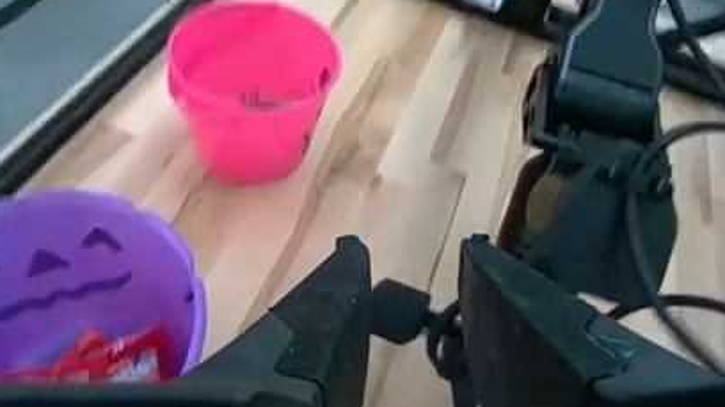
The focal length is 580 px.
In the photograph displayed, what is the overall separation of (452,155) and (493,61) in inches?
7.15

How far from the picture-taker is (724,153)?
0.684 metres

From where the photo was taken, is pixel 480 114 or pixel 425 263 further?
pixel 480 114

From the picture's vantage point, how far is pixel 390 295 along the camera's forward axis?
37.0 centimetres

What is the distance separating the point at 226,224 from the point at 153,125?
0.451 ft

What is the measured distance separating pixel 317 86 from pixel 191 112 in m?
0.127

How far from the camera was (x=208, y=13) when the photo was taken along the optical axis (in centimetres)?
50.2

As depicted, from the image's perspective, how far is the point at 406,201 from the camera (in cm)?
56.1

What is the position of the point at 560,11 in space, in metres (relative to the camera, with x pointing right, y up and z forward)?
(0.273, 0.265, 0.774)

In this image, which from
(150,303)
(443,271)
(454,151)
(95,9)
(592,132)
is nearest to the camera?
(592,132)

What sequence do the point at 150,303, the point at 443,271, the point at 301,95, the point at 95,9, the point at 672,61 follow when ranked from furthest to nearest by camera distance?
the point at 95,9 > the point at 672,61 > the point at 301,95 > the point at 443,271 > the point at 150,303

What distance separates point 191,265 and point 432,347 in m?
0.158

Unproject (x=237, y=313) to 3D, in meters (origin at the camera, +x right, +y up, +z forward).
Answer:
(-0.100, -0.087, 0.466)

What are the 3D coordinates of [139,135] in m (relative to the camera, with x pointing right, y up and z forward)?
(-0.215, 0.066, 0.551)

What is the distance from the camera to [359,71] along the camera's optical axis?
0.660 meters

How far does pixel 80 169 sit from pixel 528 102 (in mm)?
394

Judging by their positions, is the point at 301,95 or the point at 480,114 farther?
the point at 480,114

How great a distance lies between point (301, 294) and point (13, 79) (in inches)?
75.72

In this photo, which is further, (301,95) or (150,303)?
(301,95)

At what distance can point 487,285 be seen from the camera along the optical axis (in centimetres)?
8.8

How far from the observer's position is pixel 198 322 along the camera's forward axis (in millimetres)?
313

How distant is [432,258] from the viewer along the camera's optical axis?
1.734 ft

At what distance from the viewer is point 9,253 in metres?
0.361
